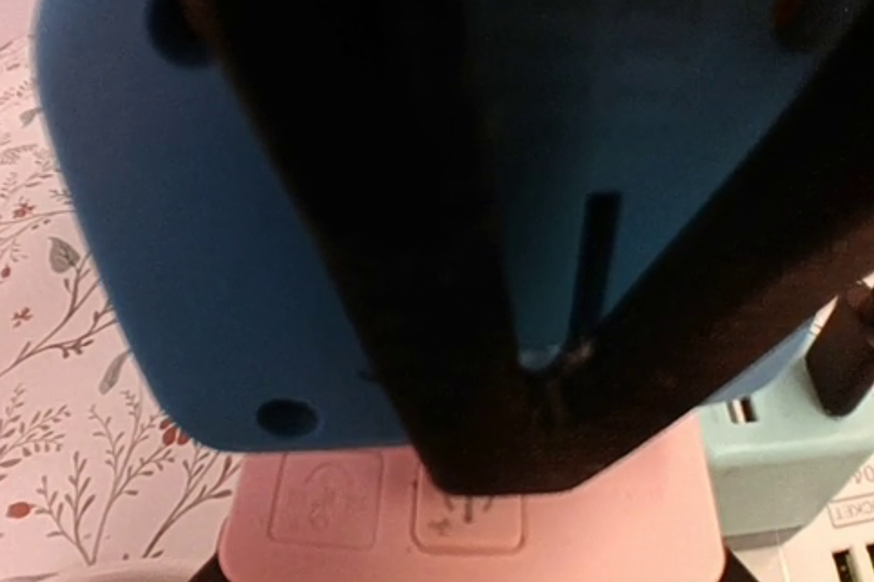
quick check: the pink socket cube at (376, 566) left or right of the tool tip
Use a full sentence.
To grasp the pink socket cube, the jaws have to slide left.
